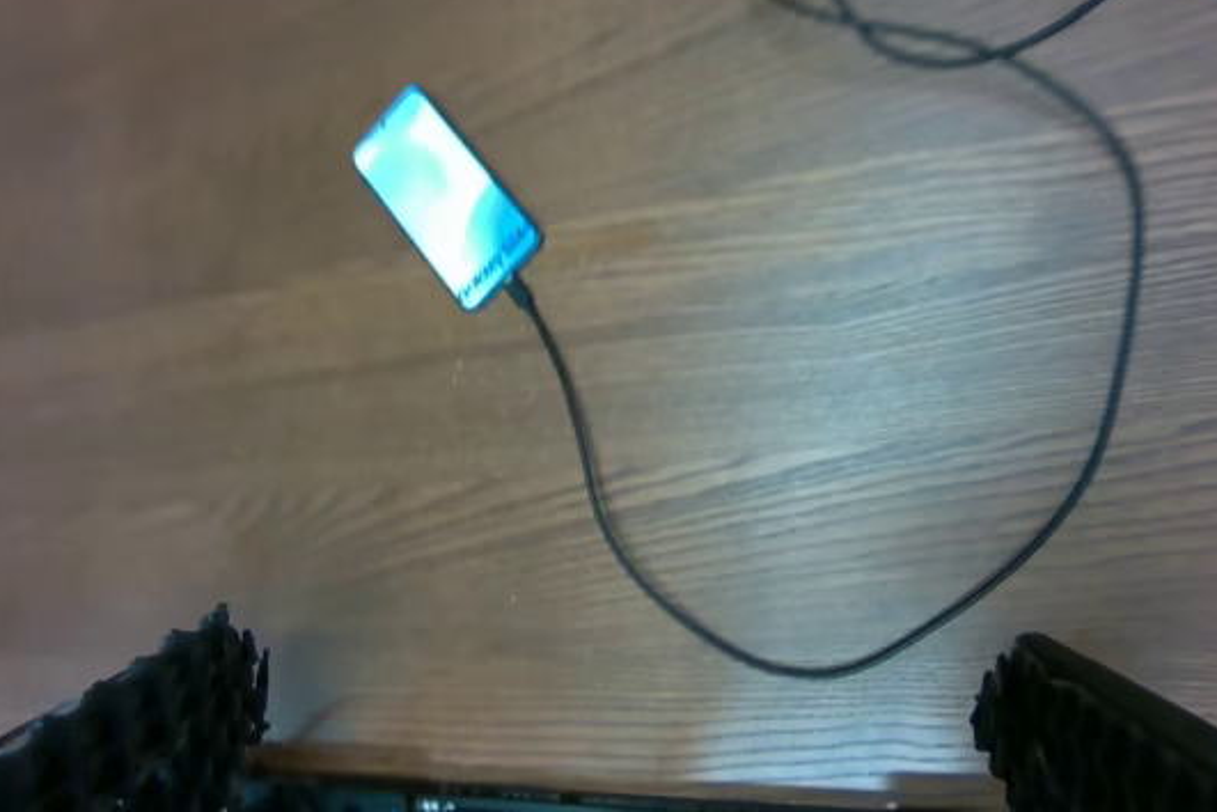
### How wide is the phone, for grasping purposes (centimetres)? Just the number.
7.3

